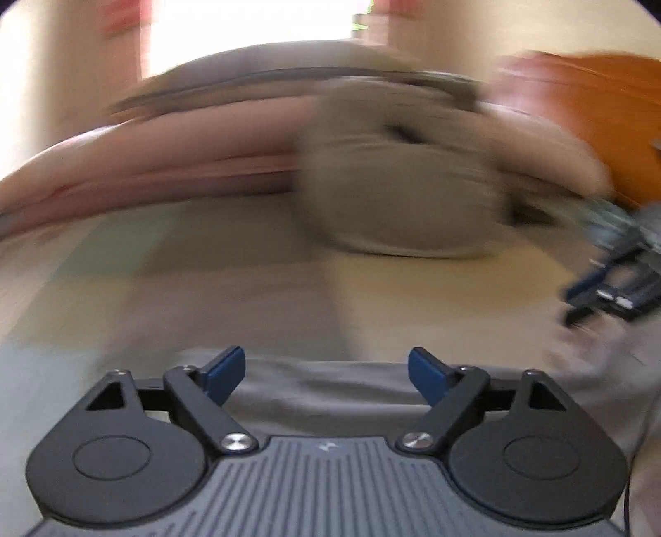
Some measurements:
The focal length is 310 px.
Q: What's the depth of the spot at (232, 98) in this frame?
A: 53.2cm
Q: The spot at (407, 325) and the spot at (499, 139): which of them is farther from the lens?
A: the spot at (499, 139)
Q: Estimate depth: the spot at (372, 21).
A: 163.6cm
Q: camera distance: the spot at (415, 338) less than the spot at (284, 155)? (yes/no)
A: yes
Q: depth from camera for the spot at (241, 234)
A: 41.7cm
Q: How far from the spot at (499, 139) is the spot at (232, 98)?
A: 58.3cm
